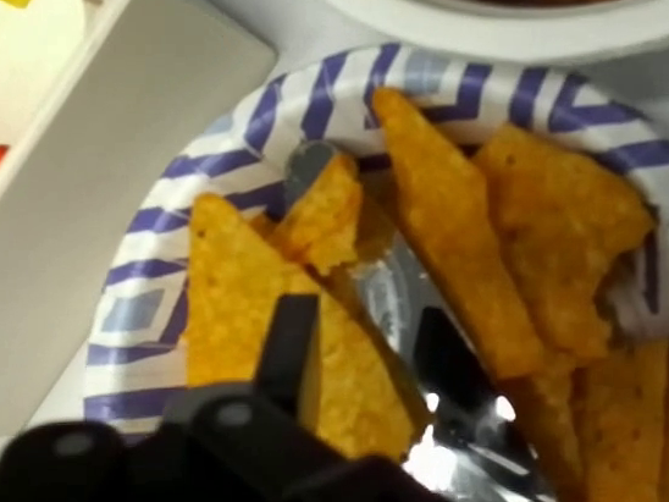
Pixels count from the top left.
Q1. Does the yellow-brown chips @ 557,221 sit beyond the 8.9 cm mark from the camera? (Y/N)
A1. Y

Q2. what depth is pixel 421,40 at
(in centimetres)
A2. 16.1 cm

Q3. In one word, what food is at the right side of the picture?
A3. Chips

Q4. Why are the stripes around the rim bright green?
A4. They're not green, they're purple-blue.

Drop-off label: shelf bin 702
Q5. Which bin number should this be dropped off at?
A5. Bin 702

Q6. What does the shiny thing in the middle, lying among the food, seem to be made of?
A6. It seems to be made of shiny metal.

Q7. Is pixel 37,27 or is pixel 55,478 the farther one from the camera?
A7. pixel 37,27

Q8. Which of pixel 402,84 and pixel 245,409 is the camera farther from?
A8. pixel 402,84

